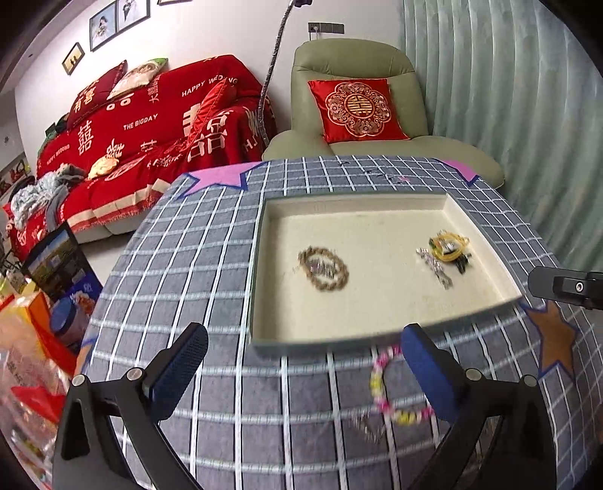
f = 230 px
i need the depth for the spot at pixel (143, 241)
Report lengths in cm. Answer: 31.5 cm
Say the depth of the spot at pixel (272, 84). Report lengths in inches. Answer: 49.5 in
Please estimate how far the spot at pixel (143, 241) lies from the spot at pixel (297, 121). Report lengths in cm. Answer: 103.5 cm
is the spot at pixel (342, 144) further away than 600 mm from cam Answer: Yes
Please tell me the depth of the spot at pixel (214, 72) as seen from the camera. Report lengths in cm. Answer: 103.3 cm
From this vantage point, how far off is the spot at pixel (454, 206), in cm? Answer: 30.3 cm
